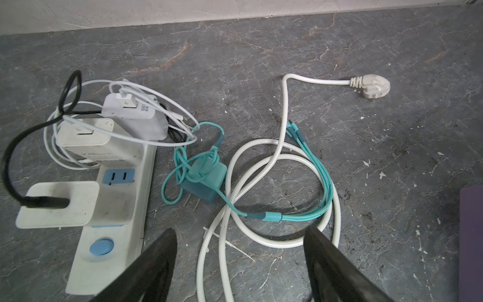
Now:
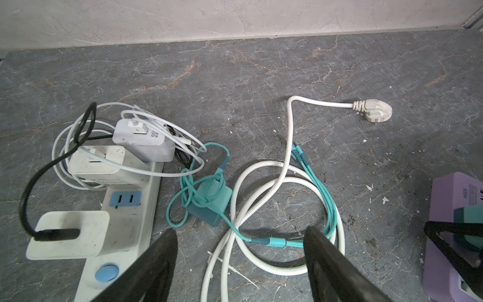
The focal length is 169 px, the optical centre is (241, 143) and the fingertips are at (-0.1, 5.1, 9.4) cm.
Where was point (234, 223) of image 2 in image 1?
[229, 199]
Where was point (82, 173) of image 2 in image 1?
[70, 145]
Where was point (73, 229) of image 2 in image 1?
[63, 199]
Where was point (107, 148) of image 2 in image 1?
[96, 120]
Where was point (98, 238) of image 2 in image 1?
[88, 207]
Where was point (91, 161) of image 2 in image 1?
[79, 133]
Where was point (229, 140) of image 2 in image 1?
[224, 119]
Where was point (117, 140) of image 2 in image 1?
[106, 114]
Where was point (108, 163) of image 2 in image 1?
[97, 134]
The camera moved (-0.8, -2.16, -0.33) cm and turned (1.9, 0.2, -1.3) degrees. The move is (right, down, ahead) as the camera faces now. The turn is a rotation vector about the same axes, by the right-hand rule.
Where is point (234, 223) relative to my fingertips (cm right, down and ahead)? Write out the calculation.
Same point in image 1: (229, 199)
Lens distortion: small, but non-square pixels can throw off triangulation
Estimated depth ≈ 20.8 cm
Right of the camera ≈ -0.9 cm
Down from the camera ≈ 9.3 cm
Offset = (right, down, depth) − fingertips = (-0.9, 9.3, 20.8) − (-0.1, 5.1, 9.4) = (-0.8, 4.2, 11.4) cm
Between the fingers? no
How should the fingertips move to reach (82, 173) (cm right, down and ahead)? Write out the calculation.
Same point in image 1: (70, 145)
Lens distortion: small
Corrected for the turn = (70, 145) rotated by (-1.9, -0.2, 1.3) degrees = (69, 147)
Parallax in y = 147 − 173 = -26 px
Pixels from centre = 147 − 143 = 4 px
Depth = (focal length × move down − pixels from centre × move ahead) ÷ parallax = (169 × (-2.16) − 4 × (-0.33)) ÷ (-26) = (-365.04 − (-1.32)) ÷ (-26) = -363.72 ÷ (-26) = 14.0 cm
Right of the camera ≈ -13.3 cm
Down from the camera ≈ 2.3 cm
Offset = (right, down, depth) − fingertips = (-13.3, 2.3, 14.0) − (-0.1, 5.1, 9.4) = (-13.2, -2.8, 4.6) cm
Between the fingers? no
